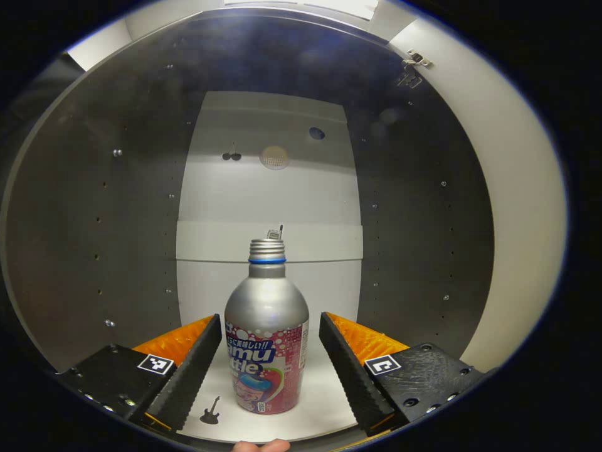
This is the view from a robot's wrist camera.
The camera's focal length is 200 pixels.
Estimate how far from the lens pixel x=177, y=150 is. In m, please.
Estimated at 0.244m.

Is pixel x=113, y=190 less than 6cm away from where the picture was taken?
No.

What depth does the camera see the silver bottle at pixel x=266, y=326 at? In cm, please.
The camera is 10.1cm from the silver bottle at pixel x=266, y=326.

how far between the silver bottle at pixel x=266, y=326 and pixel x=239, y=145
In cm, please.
Best guess: 33.9cm.

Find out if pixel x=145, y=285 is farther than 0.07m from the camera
Yes.

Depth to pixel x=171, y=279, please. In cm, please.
The camera is 23.9cm from pixel x=171, y=279.

